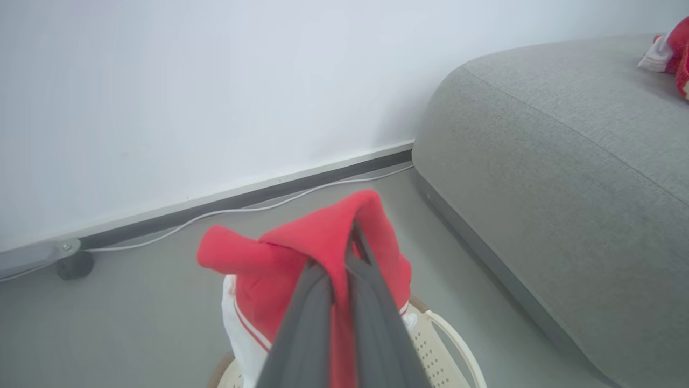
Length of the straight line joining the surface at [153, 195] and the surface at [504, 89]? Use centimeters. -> around 72 centimeters
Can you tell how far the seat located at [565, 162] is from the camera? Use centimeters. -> around 33 centimeters
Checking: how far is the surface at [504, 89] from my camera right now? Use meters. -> around 0.41 meters
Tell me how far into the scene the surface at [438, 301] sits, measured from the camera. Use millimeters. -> around 535 millimeters
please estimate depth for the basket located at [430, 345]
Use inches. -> around 15 inches
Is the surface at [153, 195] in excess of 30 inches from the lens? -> no
